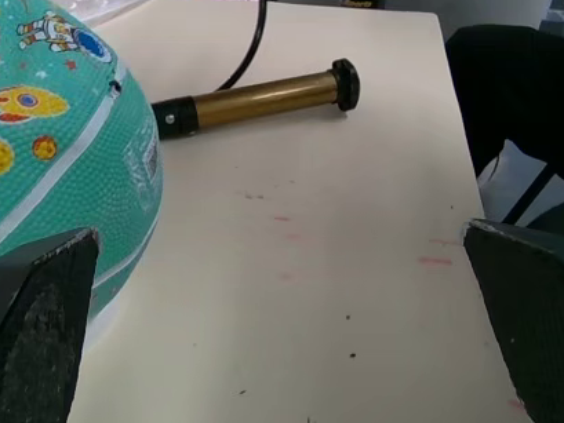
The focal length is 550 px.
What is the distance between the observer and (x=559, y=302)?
7.8cm

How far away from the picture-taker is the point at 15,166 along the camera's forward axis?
0.177 m

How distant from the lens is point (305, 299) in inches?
11.91

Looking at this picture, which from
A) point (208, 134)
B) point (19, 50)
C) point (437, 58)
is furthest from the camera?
point (437, 58)

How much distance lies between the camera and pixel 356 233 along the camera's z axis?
353 millimetres

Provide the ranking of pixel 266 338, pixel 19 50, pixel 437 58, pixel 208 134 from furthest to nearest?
pixel 437 58 → pixel 208 134 → pixel 266 338 → pixel 19 50

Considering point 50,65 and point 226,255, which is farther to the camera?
point 226,255

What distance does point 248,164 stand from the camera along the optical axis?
406mm

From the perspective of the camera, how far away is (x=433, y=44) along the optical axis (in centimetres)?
76.3

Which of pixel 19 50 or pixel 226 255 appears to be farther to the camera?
pixel 226 255

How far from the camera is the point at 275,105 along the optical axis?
1.485 feet

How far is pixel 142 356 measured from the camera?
261 millimetres

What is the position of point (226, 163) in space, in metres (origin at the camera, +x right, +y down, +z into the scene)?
(-0.043, -0.036, 0.405)

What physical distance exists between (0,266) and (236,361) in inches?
8.11

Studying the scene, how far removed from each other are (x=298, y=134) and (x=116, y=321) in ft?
0.760

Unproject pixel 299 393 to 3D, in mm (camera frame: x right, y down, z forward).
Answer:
(8, 84, 254)

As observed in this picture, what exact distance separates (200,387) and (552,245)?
0.201 meters

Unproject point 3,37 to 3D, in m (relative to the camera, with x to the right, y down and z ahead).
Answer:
(-0.108, -0.067, 0.195)

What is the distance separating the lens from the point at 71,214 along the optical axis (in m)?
0.194

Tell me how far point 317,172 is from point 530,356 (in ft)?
1.062

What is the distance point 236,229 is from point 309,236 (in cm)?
4.7

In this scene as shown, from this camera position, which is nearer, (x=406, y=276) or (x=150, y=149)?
(x=150, y=149)

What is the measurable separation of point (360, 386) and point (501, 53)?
2.500 feet
